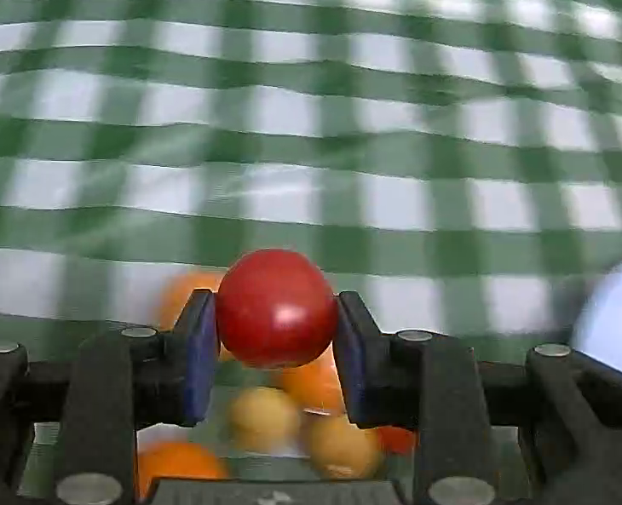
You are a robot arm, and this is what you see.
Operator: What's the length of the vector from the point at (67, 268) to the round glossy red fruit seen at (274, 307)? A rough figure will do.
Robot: 17 cm
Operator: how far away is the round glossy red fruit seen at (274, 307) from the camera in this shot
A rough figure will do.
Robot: 14 cm
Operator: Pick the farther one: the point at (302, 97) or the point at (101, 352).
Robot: The point at (302, 97)
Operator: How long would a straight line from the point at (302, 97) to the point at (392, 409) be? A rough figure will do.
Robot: 28 cm
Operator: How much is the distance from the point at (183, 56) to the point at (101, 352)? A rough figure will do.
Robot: 30 cm
